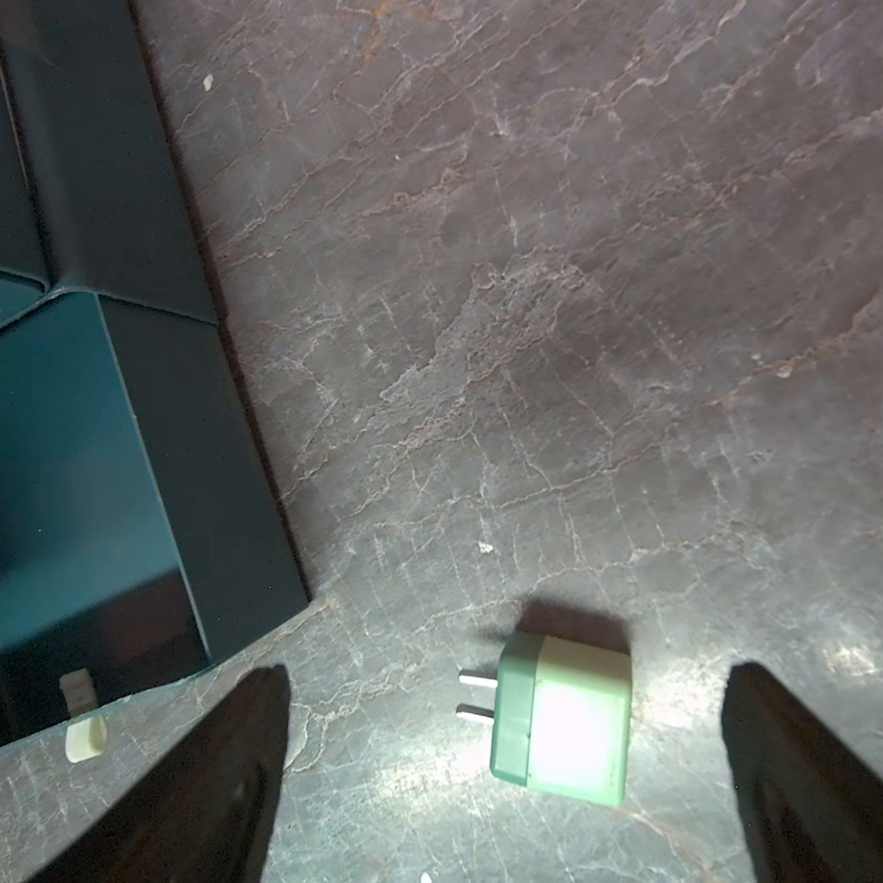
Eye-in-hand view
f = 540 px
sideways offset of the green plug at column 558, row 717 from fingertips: 2 cm to the right
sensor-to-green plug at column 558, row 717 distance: 18 cm
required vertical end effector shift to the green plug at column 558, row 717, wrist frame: 8 cm down
